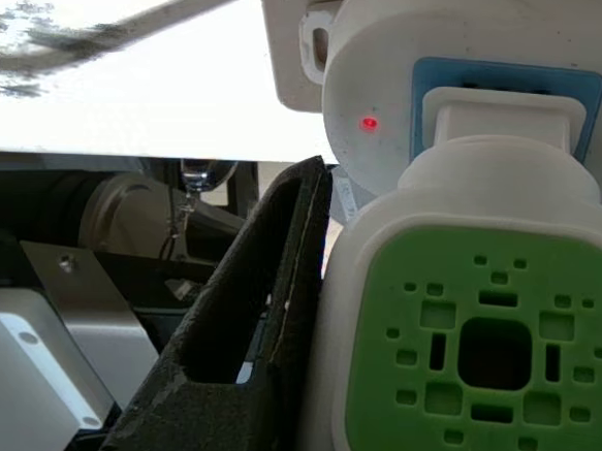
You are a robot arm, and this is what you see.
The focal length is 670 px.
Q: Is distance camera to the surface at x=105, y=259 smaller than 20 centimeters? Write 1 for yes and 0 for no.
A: 0
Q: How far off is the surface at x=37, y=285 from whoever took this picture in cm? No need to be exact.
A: 43 centimeters
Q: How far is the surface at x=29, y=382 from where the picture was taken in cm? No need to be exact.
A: 44 centimeters
